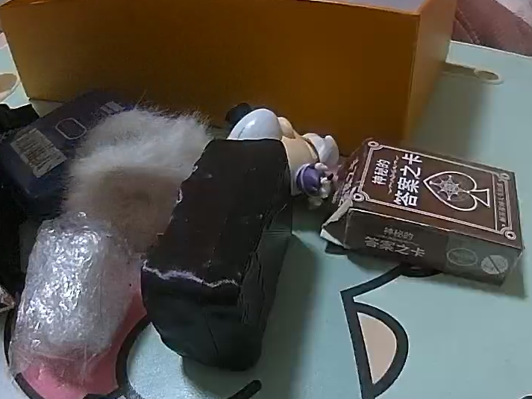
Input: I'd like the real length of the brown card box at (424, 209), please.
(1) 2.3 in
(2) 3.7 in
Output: (1) 2.3 in
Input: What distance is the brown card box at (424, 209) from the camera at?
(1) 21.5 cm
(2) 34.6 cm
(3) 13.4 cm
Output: (3) 13.4 cm
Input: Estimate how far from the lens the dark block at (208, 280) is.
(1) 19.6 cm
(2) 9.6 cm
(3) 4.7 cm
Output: (2) 9.6 cm
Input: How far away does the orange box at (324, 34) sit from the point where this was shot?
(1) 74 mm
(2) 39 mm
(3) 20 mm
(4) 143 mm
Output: (4) 143 mm
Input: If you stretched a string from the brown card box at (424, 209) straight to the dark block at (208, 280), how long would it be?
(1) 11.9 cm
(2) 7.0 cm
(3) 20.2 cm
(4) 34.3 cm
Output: (2) 7.0 cm
